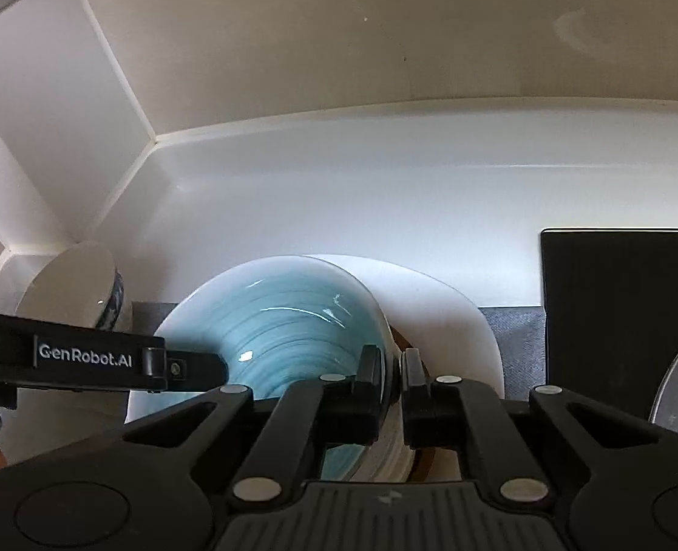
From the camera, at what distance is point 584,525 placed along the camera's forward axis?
4.5 centimetres

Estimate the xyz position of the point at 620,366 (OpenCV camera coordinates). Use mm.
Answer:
(153, 53, 211)

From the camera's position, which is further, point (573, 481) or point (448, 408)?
point (448, 408)

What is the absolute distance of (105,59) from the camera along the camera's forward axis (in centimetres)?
35.2

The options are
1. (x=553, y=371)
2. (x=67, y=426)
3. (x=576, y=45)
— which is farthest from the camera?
(x=67, y=426)

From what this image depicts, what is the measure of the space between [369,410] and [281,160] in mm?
335

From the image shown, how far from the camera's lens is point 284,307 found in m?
0.183

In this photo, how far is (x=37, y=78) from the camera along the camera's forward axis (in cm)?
28.5

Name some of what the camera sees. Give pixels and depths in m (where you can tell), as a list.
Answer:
- blue bowl (275, 325): 0.185 m
- black glass hob (669, 283)

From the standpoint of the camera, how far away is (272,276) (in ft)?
0.591

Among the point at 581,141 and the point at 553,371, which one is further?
the point at 581,141

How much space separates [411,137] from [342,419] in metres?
0.295

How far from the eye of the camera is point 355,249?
1.081 feet

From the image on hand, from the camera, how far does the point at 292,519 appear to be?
53mm

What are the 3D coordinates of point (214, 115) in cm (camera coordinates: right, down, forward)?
(-11.9, -14.6, 39.2)

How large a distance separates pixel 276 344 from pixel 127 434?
0.114m

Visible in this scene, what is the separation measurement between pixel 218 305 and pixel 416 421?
11.5 centimetres

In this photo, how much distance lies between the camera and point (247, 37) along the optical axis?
1.052ft
